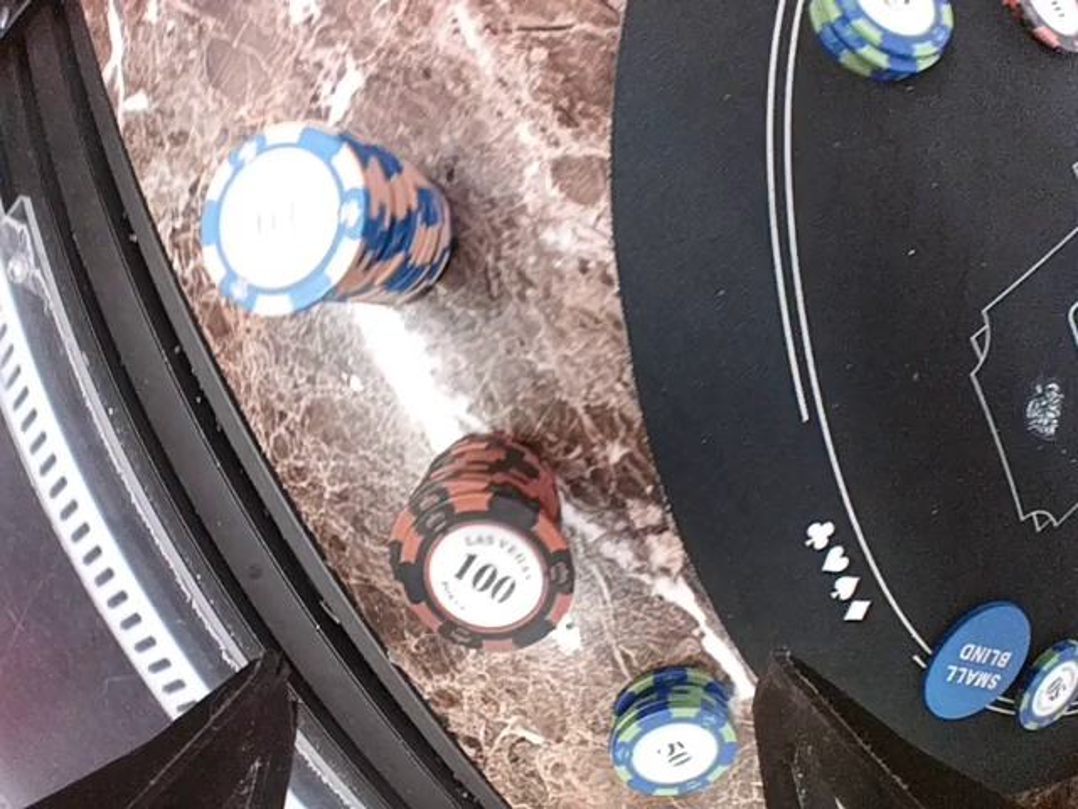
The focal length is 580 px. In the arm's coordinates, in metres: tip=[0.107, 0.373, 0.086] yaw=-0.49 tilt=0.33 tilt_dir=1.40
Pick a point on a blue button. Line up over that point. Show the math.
Blue button: at (974, 664)
Going straight down, the gripper lands at: (539, 623)
Error right in the picture ≈ 0.154 m
Error up in the picture ≈ -0.047 m
Picture right, in the arm's axes = (cos(yaw), sin(yaw)) = (cos(-0.49), sin(-0.49)) = (0.882, -0.471)
Picture up, in the arm's axes = (-sin(yaw), cos(yaw)) = (0.471, 0.882)
Move = error right × picture right + error up × picture up = 0.154 × (0.882, -0.471) + (-0.047) × (0.471, 0.882) = (0.114, -0.114) m
Target = tip + move = (0.107, 0.373) + (0.114, -0.114) = (0.221, 0.259) m
Distance to move = √(0.114² + (-0.114)²) = 0.161 m
Lined up before the move (within 0.02 m)? 0.161 ≥ 0.02, so no
